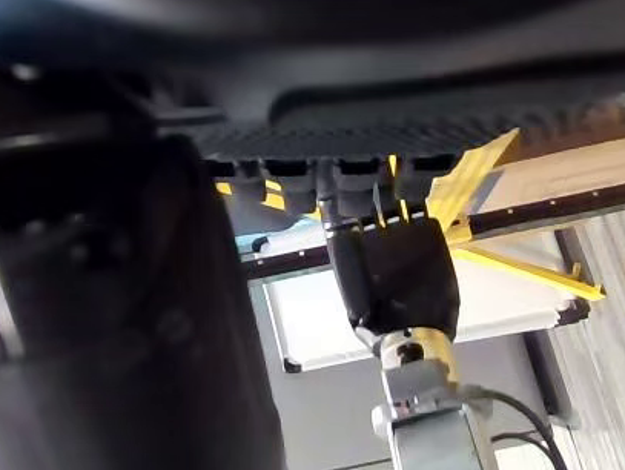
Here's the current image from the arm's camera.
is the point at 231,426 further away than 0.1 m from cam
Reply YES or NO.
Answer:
NO
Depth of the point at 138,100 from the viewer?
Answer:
~0.063 m
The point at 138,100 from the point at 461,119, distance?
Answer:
~0.048 m
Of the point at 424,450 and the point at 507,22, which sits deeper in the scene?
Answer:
The point at 424,450
